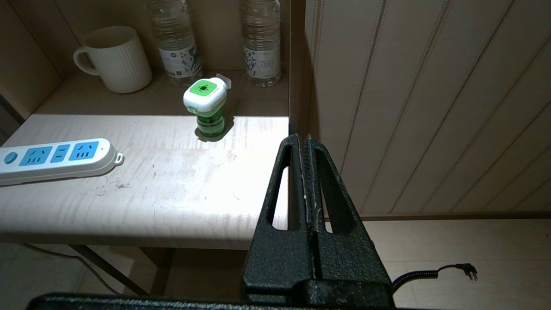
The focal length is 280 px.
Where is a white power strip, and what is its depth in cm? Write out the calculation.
Location: (79, 158)
Edge pixels: (58, 142), (62, 178)
Apparent size = √((62 − 58)² + (178 − 142)²) = 36 px
Physical size ≈ 5.5 cm
Distance = focal length × physical size / apparent size = 280 × 5.5 / 36 = 42.8 cm
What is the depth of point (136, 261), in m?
1.013
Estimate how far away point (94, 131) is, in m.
0.474
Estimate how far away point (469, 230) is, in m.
1.101
